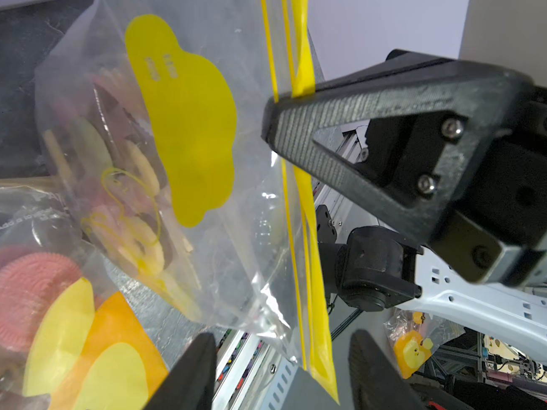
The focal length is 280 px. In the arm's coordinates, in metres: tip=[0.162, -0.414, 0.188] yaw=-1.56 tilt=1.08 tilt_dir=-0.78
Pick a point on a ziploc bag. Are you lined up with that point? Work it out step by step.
Ziploc bag: at (160, 77)
Where the gripper would land if it went straight down: (109, 304)
Gap right in the image: about -0.029 m (as if seen from straight overhead; perspective puts the point's pixel right of the landing spot)
Gap up in the image: about 0.092 m
Image right, in the arm's axes = (cos(yaw), sin(yaw)) = (cos(-1.56), sin(-1.56)) = (0.011, -1.000)
Image up, in the arm's axes = (-sin(yaw), cos(yaw)) = (1.000, 0.011)
Move = gap right * image right + gap up * image up = -0.029 * (0.011, -1.000) + 0.092 * (1.000, 0.011) = (0.092, 0.030) m
New position = tip + move = (0.162, -0.414) + (0.092, 0.030) = (0.254, -0.384) m
Distance to move = sqrt(0.092^2 + 0.030^2) = 0.097 m
Lined up (within 0.02 m)? 0.097 >= 0.02, so no
